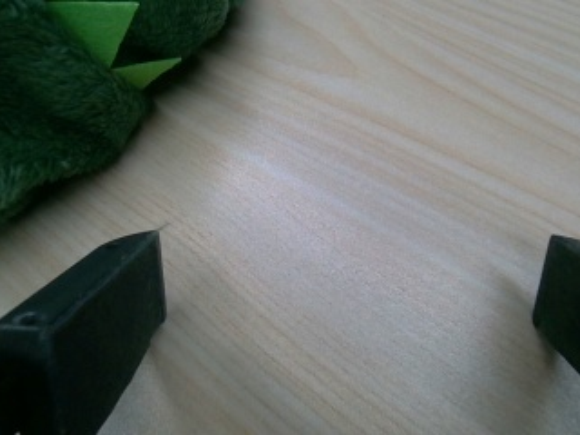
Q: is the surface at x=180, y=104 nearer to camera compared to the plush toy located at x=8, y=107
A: no
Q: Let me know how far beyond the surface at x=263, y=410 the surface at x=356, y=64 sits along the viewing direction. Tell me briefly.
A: 0.049 meters behind.
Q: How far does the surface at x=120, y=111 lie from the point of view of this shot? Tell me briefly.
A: Roughly 0.113 meters.
